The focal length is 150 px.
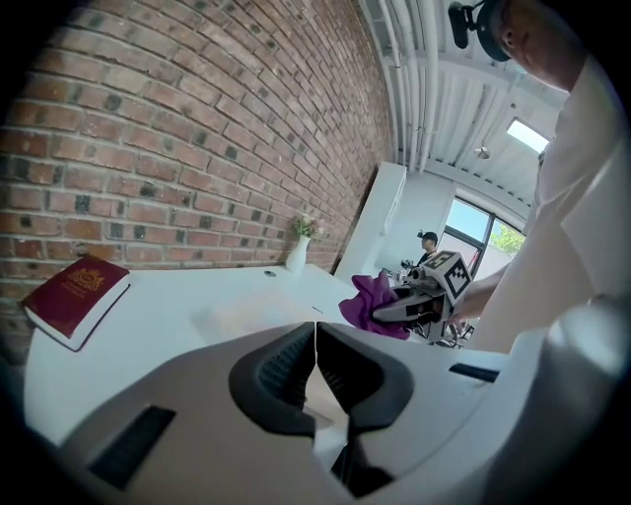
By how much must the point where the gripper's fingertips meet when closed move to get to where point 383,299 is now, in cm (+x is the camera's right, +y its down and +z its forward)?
(10.5, 2.8, 12.5)

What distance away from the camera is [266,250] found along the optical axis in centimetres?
72.8

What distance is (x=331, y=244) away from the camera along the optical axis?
1396mm

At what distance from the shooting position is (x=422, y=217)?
2351mm

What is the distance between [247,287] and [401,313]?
48.6 cm

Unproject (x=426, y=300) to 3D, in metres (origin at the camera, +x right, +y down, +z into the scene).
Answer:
(0.181, 0.081, 0.207)

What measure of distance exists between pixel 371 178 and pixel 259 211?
142.1 centimetres

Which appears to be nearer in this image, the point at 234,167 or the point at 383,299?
the point at 383,299

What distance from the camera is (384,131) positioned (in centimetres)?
131.0

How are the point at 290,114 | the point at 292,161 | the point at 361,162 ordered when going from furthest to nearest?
the point at 361,162 → the point at 292,161 → the point at 290,114

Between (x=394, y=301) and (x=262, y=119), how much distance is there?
66.9 cm

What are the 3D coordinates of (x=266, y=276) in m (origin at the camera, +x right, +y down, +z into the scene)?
(-0.222, 0.113, 0.645)

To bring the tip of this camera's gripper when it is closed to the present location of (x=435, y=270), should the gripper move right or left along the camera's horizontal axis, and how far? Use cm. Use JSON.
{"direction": "right", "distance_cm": 19.8}

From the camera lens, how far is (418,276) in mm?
260

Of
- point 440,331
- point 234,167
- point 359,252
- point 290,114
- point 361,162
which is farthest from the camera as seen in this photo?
point 359,252

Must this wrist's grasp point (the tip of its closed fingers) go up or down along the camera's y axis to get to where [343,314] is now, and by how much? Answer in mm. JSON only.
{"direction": "down", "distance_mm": 54}

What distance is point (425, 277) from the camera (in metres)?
0.249

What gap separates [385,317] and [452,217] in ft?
11.507

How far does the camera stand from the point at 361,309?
0.788 feet

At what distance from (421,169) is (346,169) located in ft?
7.452

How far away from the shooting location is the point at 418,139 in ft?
5.128

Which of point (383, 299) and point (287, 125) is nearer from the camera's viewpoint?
point (383, 299)

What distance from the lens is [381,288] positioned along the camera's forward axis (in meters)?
0.236

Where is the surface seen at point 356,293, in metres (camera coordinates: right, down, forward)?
(0.258, 0.272, 0.929)

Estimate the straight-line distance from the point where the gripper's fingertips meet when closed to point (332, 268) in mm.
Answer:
1626

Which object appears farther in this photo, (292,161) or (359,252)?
(359,252)

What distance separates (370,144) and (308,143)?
2.923 ft
